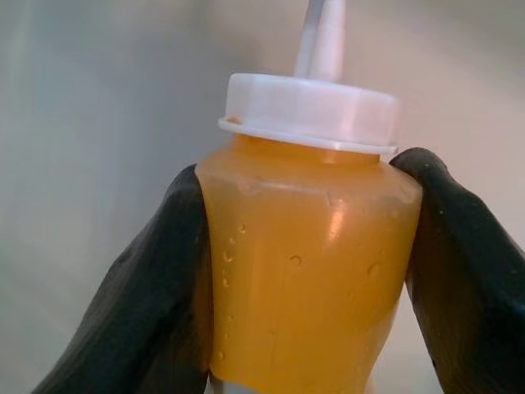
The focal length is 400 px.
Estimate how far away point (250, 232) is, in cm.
6.4
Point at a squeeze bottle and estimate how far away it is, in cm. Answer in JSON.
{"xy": [313, 219], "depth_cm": 6.2}
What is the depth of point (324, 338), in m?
0.068
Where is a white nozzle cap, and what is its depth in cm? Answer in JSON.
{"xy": [306, 109], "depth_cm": 6.7}
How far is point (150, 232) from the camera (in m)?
0.065
